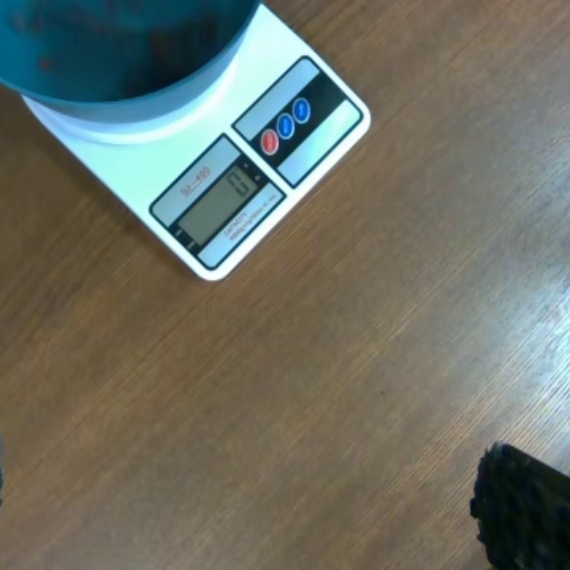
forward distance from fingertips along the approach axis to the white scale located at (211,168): 0.246 m
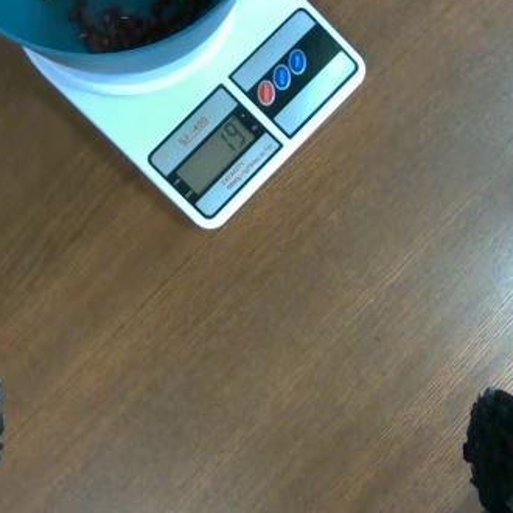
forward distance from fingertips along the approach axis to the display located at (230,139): 0.242 m
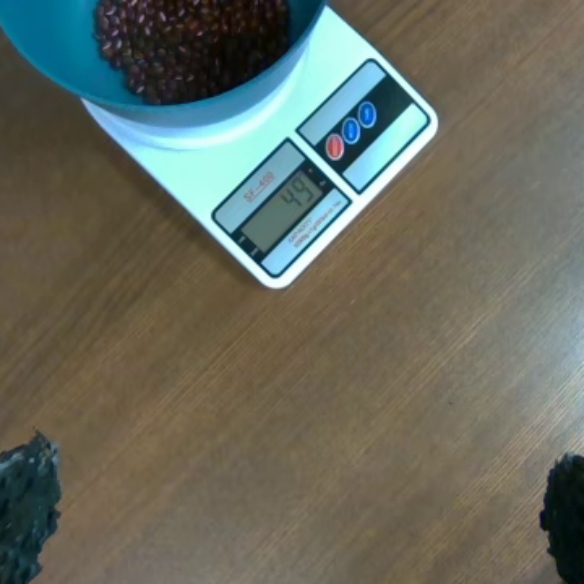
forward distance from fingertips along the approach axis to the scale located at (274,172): 0.247 m
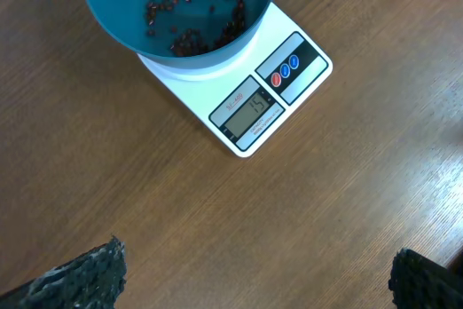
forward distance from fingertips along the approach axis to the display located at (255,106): 0.242 m
